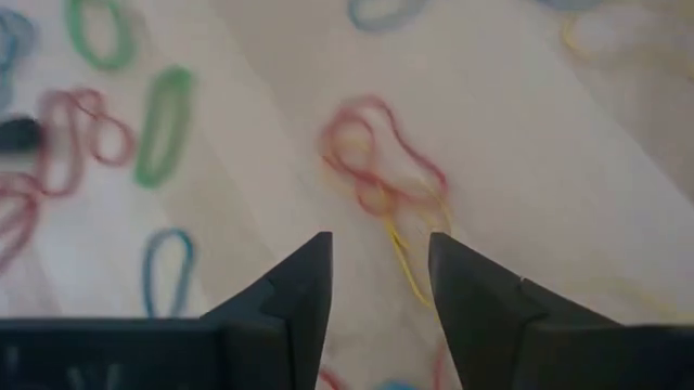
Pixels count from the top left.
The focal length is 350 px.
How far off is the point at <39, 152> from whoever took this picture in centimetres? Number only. 24.1
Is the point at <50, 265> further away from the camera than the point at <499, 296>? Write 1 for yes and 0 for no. 1
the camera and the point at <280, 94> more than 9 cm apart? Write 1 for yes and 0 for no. 1
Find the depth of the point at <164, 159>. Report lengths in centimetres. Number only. 22.1
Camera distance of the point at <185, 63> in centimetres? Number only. 22.9
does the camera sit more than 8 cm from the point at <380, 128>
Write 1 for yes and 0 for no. 1
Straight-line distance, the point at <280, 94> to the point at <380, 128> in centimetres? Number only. 6.5
